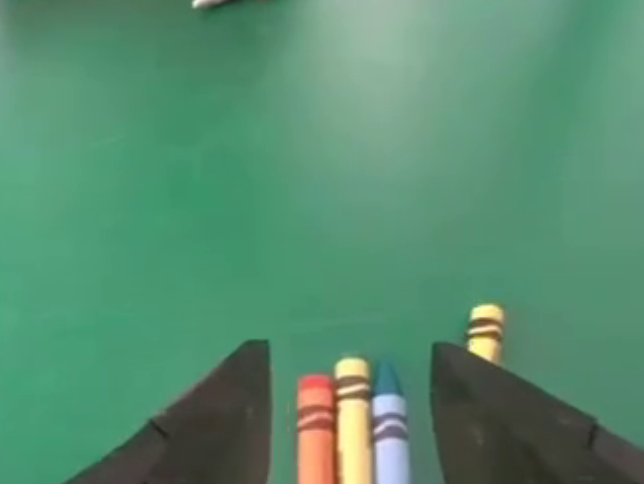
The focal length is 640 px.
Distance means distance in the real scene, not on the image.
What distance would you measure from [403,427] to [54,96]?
17.3 centimetres

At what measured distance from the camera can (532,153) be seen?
225 mm

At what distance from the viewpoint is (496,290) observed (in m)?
0.189

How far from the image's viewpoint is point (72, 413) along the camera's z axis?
0.526 ft

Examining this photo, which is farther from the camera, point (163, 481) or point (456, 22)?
point (456, 22)

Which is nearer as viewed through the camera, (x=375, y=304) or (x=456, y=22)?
(x=375, y=304)

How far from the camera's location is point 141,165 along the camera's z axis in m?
0.214

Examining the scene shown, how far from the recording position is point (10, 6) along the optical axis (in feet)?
0.877

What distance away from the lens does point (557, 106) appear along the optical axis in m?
0.241

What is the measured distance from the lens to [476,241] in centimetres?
20.1

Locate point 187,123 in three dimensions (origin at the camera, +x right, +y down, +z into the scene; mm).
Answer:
(-48, -42, 228)

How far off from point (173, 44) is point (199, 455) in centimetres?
22.0

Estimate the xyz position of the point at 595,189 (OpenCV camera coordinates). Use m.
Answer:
(0.090, -0.017, 0.216)

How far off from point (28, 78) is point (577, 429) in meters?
0.233

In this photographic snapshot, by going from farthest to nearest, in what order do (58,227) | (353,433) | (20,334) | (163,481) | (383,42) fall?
1. (383,42)
2. (58,227)
3. (20,334)
4. (353,433)
5. (163,481)

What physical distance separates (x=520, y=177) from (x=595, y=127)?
41mm

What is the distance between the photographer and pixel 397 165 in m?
0.219

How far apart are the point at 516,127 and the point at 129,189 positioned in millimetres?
136

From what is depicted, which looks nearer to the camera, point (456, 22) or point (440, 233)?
point (440, 233)

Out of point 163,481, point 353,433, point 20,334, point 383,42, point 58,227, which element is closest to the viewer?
point 163,481

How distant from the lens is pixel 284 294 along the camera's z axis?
0.186m

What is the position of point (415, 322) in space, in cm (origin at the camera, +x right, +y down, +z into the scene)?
(2.6, 2.3, 18.2)

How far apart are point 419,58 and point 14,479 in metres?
0.201
